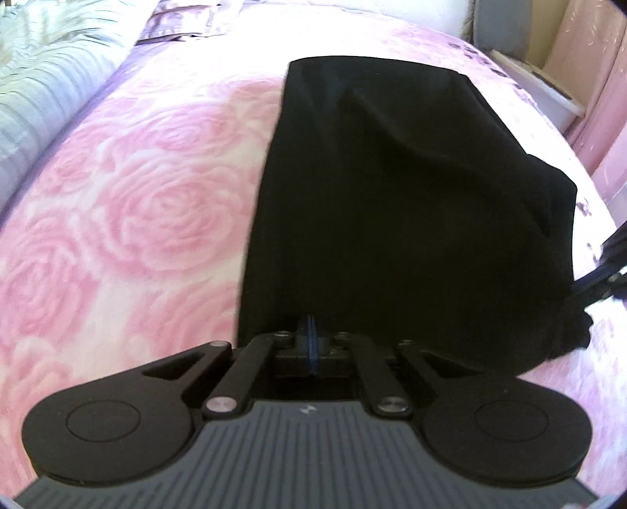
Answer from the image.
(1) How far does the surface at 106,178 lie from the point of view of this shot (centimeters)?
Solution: It's about 20.3 centimeters away.
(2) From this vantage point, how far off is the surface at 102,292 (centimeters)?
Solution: Its depth is about 15.4 centimeters.
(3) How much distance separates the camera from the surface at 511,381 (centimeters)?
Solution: Estimated at 6.1 centimeters.
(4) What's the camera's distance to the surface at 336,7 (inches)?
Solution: That's 20.6 inches.
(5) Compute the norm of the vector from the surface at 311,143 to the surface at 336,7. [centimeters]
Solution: 62.9 centimeters or so.
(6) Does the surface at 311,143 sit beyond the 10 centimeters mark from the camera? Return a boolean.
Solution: True
